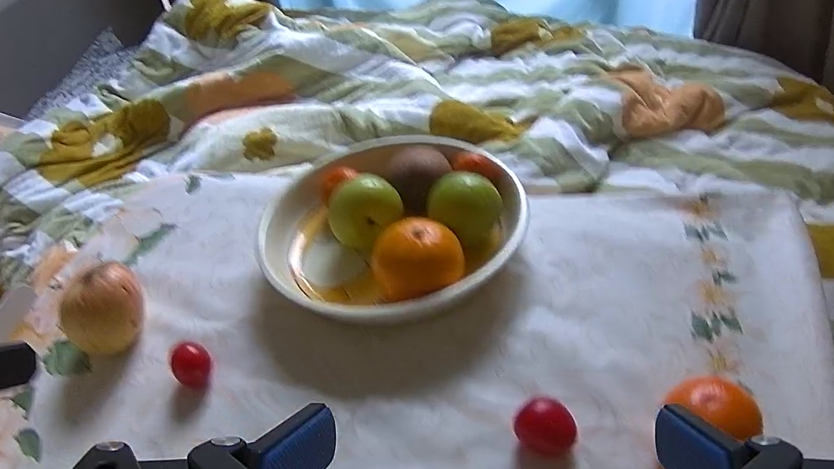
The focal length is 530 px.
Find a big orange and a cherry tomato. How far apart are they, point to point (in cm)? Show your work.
Big orange: pixel (418, 255), depth ~ 31.3 cm
Cherry tomato: pixel (545, 426), depth ~ 26.4 cm
Offset across the image ~ 11.4 cm
Depth offset = 31.3 - 26.4 = 4.9 cm
Total distance = sqrt(offset across the image**2 + depth offset**2) = sqrt(11.4**2 + 4.9**2) = 12.4 cm
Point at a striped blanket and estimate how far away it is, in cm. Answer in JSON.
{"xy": [235, 81], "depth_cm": 89.9}
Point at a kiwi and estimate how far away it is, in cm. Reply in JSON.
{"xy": [414, 168], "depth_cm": 38.9}
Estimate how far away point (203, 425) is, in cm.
28.7
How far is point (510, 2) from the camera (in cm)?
140.6
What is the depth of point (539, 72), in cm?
99.2
